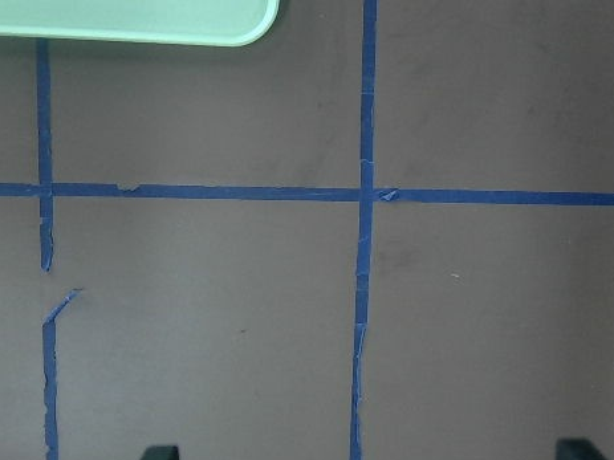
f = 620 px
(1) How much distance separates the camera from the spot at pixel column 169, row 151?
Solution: 463 millimeters
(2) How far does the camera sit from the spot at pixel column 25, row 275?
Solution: 473 millimeters
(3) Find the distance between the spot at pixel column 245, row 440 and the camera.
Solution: 488 millimeters
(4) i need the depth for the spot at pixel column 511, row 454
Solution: 490 millimeters
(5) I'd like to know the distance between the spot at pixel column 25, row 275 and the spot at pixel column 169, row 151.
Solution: 146 millimeters
